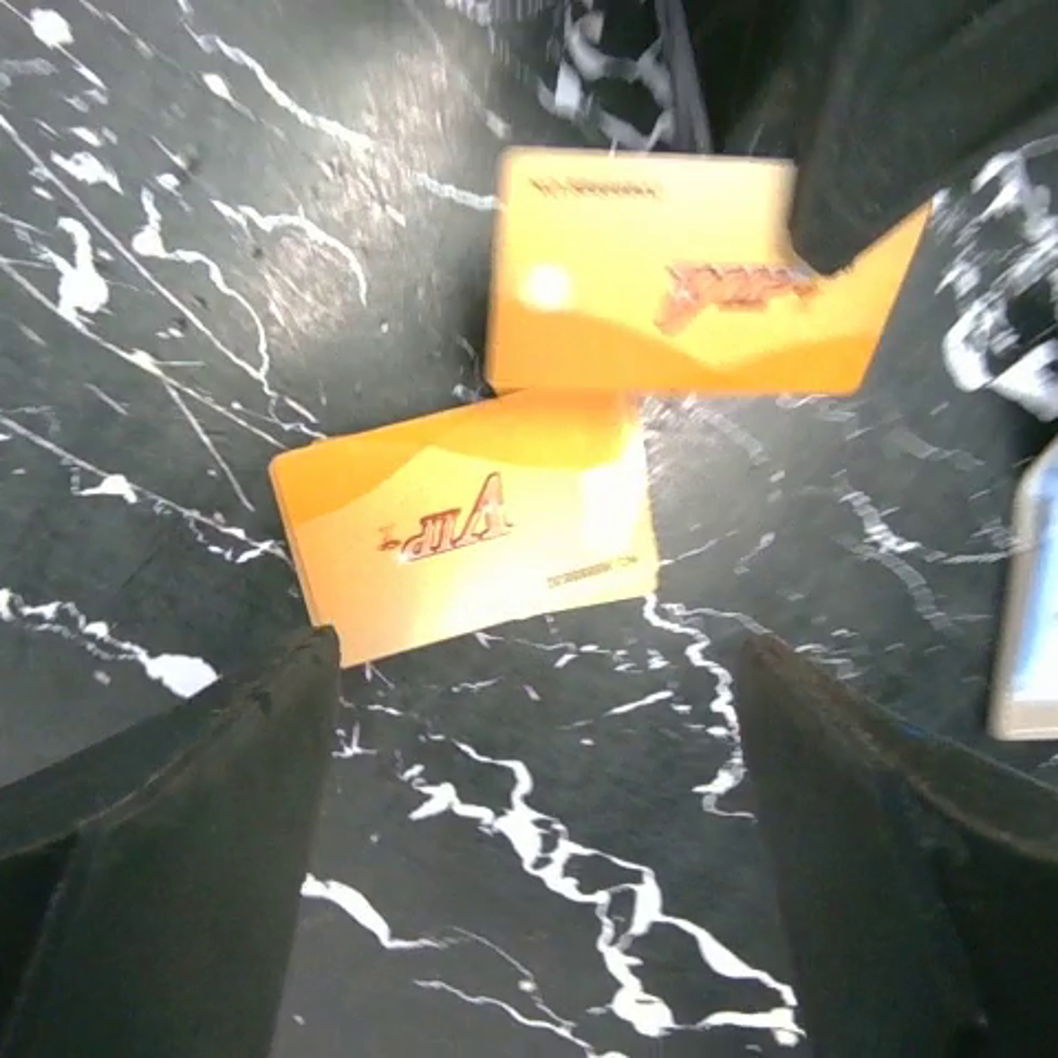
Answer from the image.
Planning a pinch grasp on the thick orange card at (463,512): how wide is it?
5.4 centimetres
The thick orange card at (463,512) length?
8.9 centimetres
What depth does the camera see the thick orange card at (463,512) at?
23.4 centimetres
